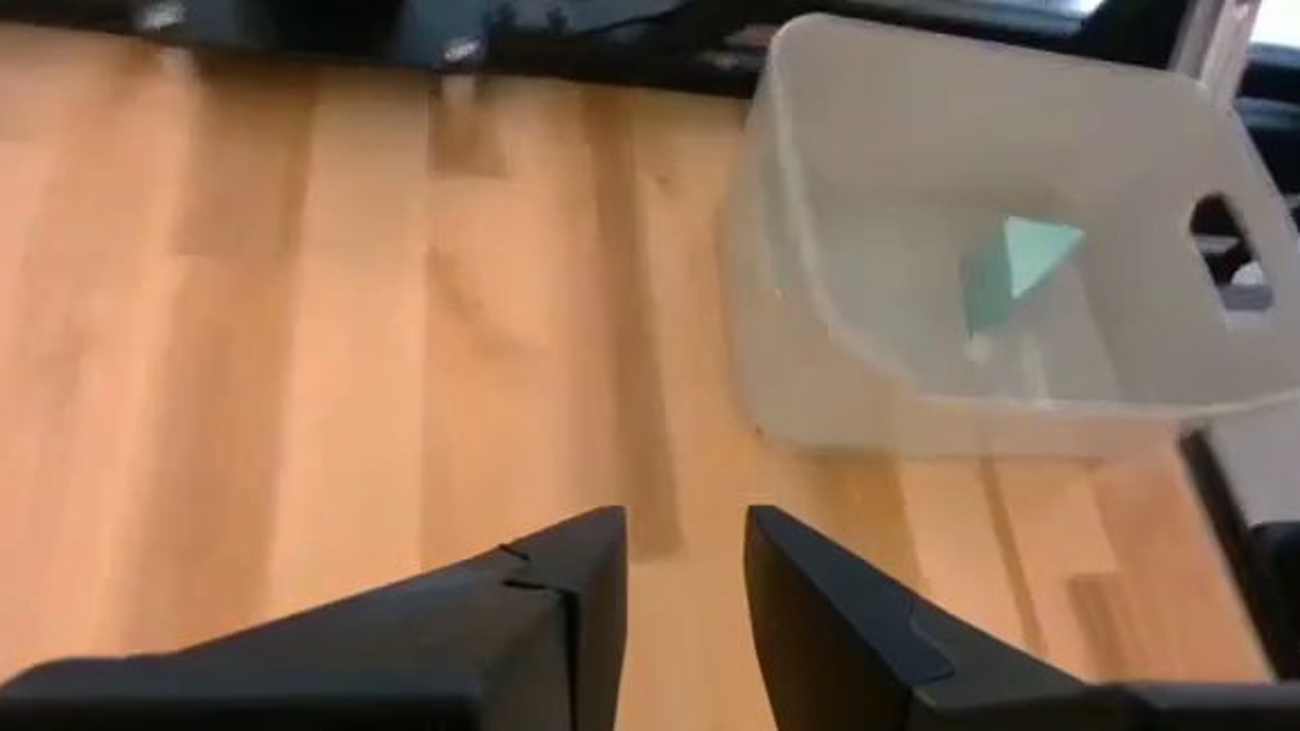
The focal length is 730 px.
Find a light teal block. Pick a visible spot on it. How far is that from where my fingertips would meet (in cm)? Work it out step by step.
Where the fingertips would meet: pixel (686, 541), depth ≈ 11.0 cm
Light teal block: pixel (1021, 258), depth ≈ 29.3 cm
Forward = object depth - fingertip depth = 29.3 - 11.0 = 18.3 cm
Right of the fingertips ≈ 15.2 cm
Down from the fingertips ≈ -8.2 cm
Distance = sqrt(forward^2 + right^2 + down^2) = sqrt(18.3^2 + 15.2^2 + (-8.2)^2) = 25.2 cm
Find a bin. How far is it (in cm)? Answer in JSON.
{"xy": [924, 134], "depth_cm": 29.6}
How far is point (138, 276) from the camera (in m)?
0.245
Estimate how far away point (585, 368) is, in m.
0.267
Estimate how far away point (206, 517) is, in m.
0.219
